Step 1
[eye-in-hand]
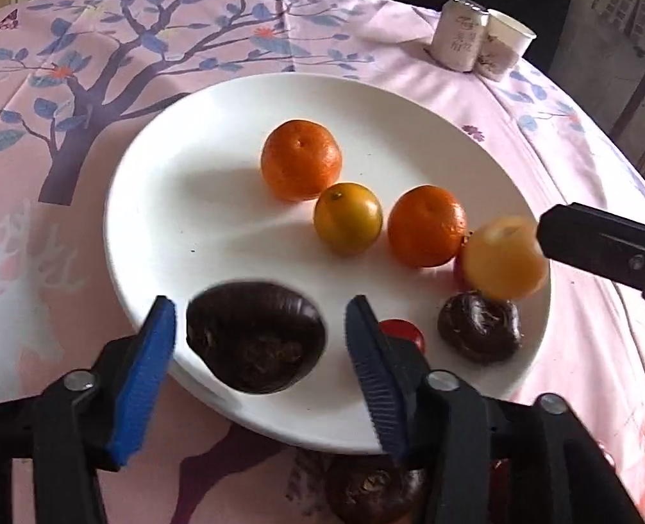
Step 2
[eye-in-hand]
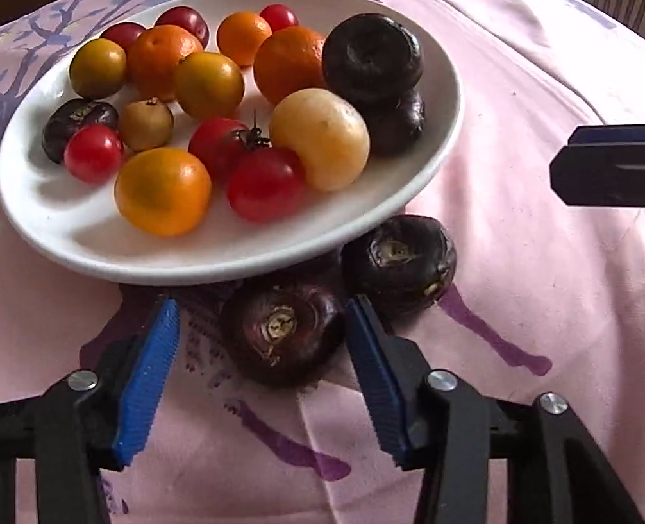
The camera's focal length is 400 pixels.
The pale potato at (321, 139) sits 0.14 m from the camera.
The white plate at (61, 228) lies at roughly 0.15 m from the camera.
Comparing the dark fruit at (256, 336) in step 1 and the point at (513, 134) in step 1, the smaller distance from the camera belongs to the dark fruit at (256, 336) in step 1.
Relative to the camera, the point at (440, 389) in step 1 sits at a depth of 0.08 m.
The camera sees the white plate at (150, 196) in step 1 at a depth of 0.19 m.
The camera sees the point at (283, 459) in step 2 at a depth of 0.12 m.
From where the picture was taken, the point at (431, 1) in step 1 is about 1.02 m away.
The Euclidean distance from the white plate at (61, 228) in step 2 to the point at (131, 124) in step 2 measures 0.06 m.
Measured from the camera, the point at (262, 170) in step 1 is 0.22 m away.
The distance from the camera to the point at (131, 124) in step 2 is 0.17 m.
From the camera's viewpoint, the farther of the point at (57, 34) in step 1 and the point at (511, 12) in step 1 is the point at (511, 12) in step 1.
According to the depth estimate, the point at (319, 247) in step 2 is 0.12 m from the camera.
